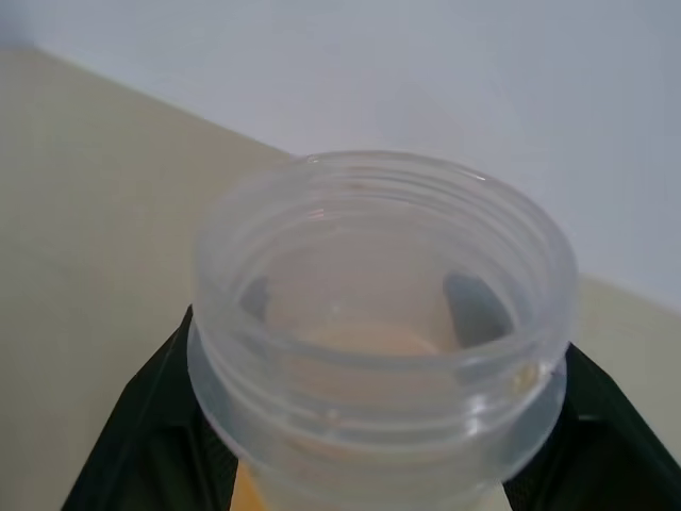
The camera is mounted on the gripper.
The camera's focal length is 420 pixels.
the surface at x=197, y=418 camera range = 6.1 cm.
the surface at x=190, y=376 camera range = 6.6 cm.
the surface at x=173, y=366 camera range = 6.8 cm.
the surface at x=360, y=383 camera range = 6.6 cm.
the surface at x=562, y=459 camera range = 6.5 cm.
